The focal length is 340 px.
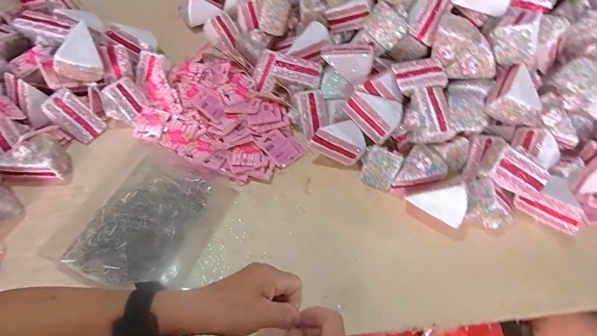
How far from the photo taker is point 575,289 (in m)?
0.530

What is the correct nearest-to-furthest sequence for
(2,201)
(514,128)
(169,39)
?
1. (2,201)
2. (514,128)
3. (169,39)

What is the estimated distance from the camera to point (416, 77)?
1.880ft

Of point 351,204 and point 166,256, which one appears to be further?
point 351,204

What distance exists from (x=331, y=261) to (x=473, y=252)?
0.732 feet

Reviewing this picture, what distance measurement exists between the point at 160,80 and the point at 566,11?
0.760 meters

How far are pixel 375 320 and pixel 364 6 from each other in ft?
1.730

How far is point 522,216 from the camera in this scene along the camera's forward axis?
0.570m

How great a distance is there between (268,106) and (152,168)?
0.229 meters

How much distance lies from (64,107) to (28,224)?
0.197 m

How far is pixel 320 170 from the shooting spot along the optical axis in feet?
1.977

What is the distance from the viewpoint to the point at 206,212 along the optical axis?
1.784ft

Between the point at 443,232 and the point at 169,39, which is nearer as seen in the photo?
the point at 443,232

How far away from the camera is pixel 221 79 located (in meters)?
0.656

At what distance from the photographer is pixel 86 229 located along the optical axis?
523 mm

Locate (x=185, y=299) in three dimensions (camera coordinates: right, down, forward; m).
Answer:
(-0.102, 0.118, 0.311)

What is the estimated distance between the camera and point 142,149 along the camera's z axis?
0.593 meters

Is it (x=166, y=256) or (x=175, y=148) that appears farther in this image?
(x=175, y=148)

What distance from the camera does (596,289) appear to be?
0.529 meters

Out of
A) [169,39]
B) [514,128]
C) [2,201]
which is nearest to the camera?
[2,201]

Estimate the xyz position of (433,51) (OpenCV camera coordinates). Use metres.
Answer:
(0.236, -0.203, 0.593)

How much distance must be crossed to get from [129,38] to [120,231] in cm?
37.1

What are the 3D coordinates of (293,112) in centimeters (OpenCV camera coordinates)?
(-0.9, -10.1, 62.4)
